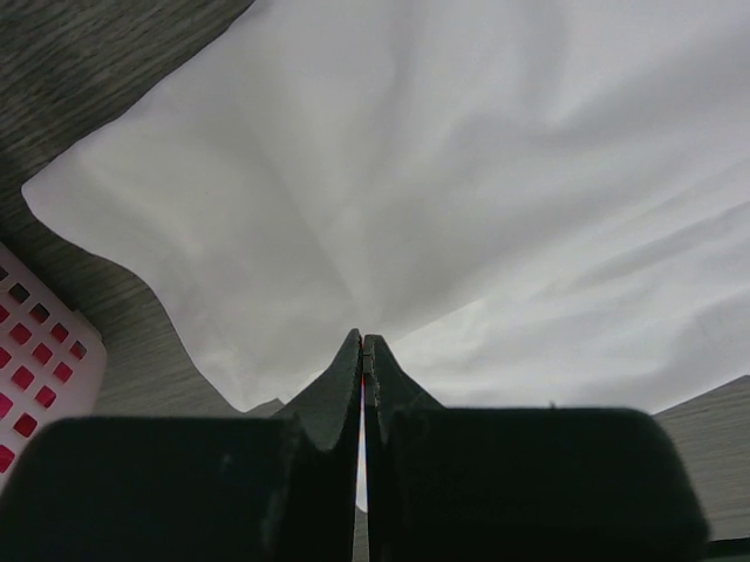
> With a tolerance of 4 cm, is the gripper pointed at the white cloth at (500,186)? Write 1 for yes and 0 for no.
0
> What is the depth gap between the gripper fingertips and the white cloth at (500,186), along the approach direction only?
4.3 cm.
